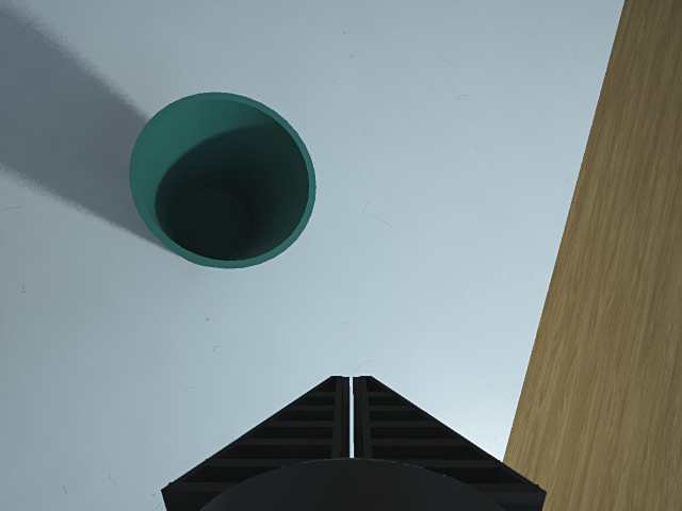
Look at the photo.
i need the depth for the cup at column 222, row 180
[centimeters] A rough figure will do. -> About 24 cm.
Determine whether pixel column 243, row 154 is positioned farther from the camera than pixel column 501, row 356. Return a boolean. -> False
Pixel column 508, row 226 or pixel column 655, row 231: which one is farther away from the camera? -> Pixel column 655, row 231.
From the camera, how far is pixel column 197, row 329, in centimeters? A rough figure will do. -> About 25 cm.
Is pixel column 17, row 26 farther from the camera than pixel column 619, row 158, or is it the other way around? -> Pixel column 619, row 158.
